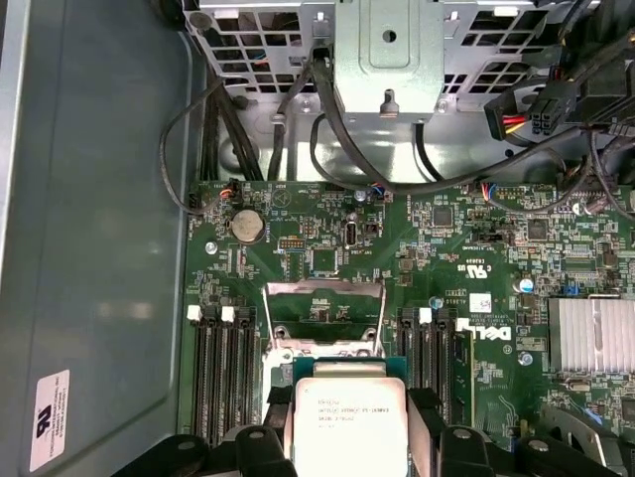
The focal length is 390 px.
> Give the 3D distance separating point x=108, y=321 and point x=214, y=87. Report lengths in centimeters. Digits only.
15.6
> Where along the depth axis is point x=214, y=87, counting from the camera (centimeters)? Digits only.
24.8
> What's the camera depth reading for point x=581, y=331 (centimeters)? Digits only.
22.5
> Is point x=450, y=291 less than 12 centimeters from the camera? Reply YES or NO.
NO.
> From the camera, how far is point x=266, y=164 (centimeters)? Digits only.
27.3
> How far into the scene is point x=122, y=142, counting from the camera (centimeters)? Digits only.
17.8
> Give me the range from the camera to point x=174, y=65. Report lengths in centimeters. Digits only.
23.2
